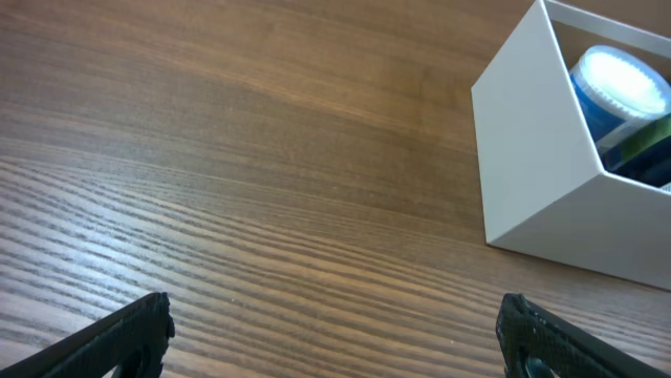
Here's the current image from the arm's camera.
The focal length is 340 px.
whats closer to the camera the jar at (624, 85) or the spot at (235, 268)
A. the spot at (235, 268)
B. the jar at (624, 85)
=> A.
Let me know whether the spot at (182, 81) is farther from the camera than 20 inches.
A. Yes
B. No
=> B.
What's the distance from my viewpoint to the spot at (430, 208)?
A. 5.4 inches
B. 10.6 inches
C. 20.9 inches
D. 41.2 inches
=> B.
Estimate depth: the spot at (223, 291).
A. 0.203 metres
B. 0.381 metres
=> A.
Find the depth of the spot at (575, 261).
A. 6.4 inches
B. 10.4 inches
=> B.
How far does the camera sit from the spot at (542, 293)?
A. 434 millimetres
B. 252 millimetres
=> B.
